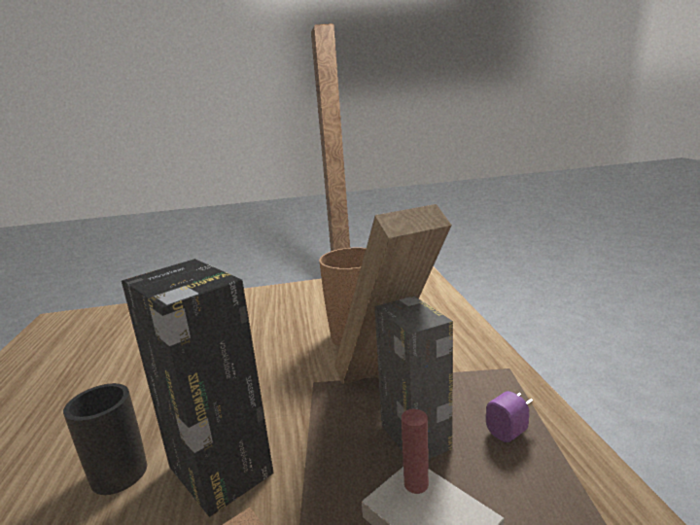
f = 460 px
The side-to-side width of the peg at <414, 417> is 2 cm.
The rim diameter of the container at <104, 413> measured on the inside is 4 cm.
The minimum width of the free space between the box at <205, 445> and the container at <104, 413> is 2 cm.
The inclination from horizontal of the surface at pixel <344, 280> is 89 deg.
